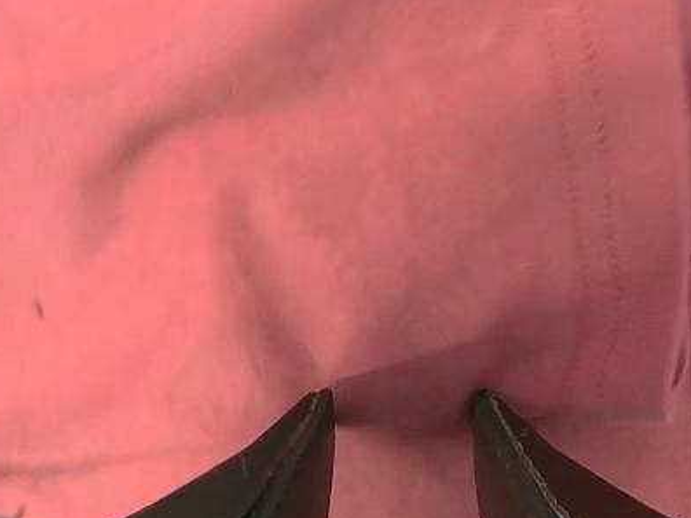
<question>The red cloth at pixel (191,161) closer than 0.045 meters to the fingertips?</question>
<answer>no</answer>
